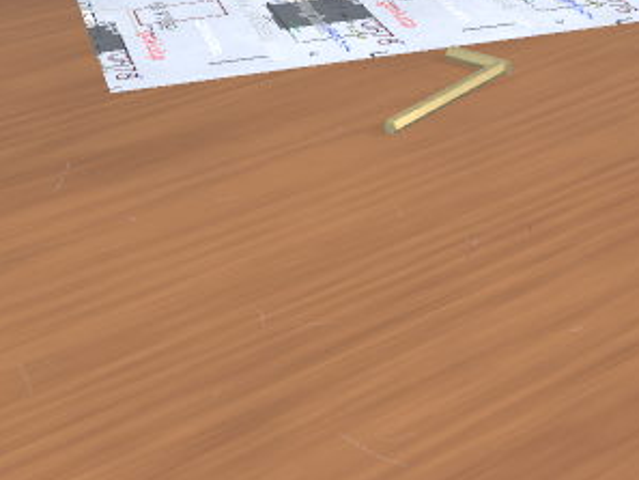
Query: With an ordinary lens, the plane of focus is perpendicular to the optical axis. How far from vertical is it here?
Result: 31 degrees
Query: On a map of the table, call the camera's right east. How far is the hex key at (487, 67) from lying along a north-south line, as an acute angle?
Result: 42 degrees
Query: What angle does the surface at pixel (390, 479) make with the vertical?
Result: 90 degrees
